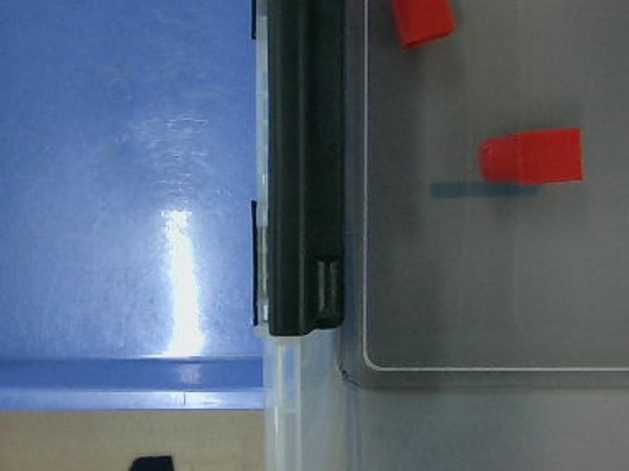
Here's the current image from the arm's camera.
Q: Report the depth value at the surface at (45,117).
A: roughly 48.3cm
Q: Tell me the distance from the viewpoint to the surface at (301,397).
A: roughly 32.3cm
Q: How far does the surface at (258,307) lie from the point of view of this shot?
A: roughly 32.8cm
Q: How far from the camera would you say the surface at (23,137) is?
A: roughly 48.5cm
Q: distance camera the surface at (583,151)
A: roughly 47.2cm
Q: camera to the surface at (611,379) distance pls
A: roughly 48.9cm
